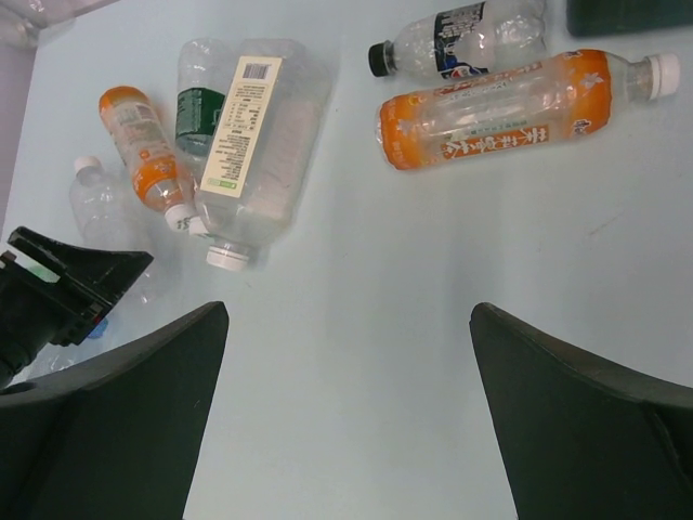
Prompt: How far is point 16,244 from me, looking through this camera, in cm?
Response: 35.1 cm

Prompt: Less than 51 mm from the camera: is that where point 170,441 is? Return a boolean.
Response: False

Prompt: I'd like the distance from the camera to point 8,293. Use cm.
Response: 33.9 cm

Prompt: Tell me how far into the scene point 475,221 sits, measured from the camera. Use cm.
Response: 37.1 cm

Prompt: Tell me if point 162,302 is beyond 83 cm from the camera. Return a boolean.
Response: False

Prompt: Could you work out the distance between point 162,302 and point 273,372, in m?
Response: 0.180 m

